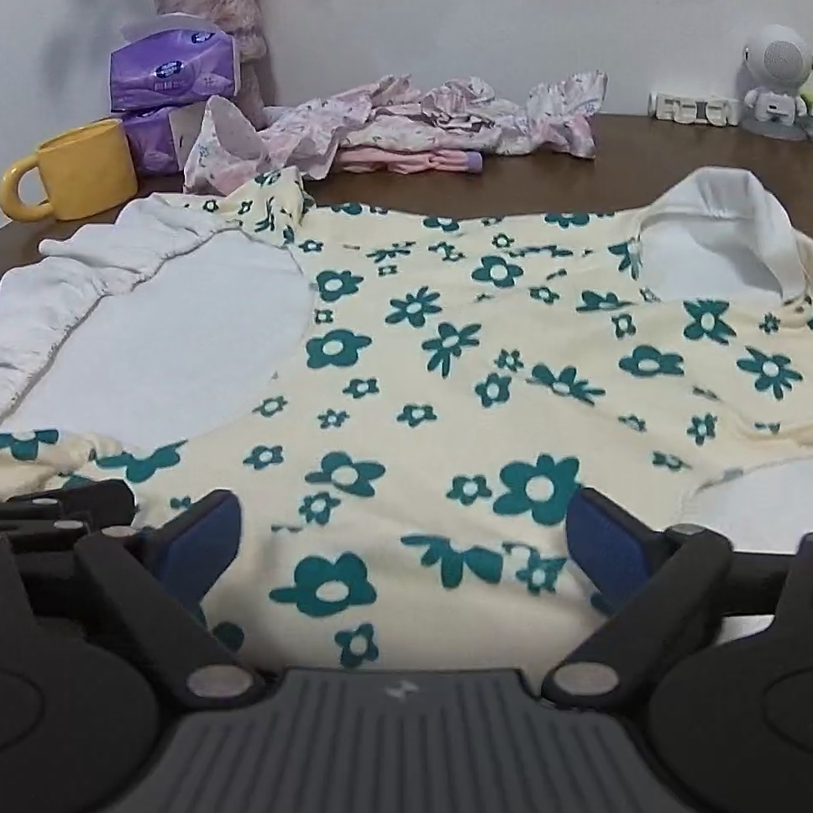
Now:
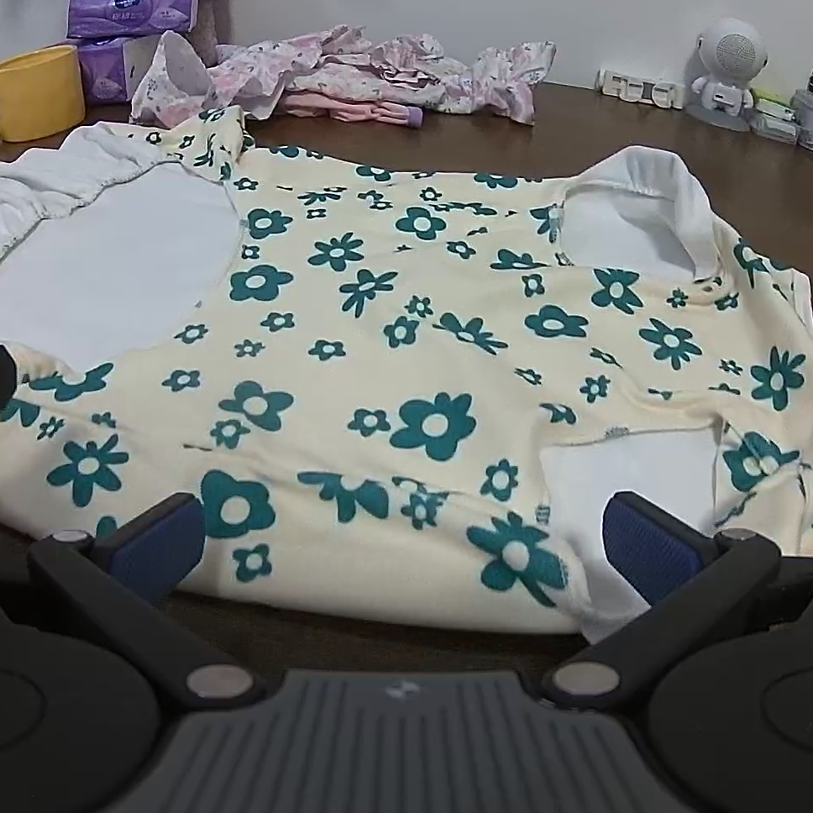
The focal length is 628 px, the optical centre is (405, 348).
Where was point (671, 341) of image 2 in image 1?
[770, 369]
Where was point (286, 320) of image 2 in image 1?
[370, 386]
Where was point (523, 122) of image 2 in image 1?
[584, 156]
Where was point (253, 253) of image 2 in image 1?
[326, 317]
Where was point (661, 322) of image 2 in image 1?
[757, 351]
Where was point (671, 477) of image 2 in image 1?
[789, 514]
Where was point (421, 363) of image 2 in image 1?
[517, 421]
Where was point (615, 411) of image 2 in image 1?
[725, 450]
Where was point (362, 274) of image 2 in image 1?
[443, 328]
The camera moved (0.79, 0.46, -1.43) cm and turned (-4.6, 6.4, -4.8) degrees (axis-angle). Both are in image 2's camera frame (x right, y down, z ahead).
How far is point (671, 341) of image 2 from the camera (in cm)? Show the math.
In image 1: (770, 369)
Lens distortion: too large to triangulate
Depth ≈ 27.5 cm
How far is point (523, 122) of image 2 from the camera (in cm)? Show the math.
In image 1: (584, 156)
Lens distortion: too large to triangulate
Depth ≈ 54.0 cm
